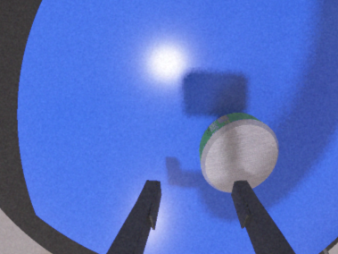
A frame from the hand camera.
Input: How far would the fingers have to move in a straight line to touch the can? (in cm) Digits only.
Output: 5.1
